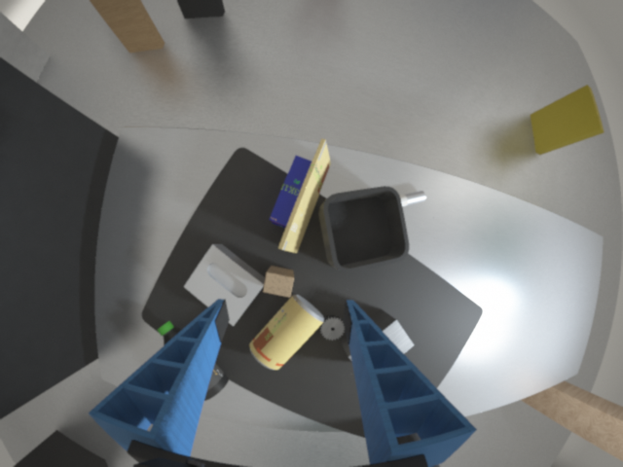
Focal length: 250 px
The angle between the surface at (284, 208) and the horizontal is 0 deg.
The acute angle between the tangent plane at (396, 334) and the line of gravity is 90 deg.
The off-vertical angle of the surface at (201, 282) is 90 deg.
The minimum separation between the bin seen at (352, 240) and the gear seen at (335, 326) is 3 in.
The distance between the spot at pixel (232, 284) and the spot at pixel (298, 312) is 4 in.
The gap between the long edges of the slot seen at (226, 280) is 1 in.
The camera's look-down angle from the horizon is 85 deg.
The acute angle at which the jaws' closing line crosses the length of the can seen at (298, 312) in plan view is 49 deg.
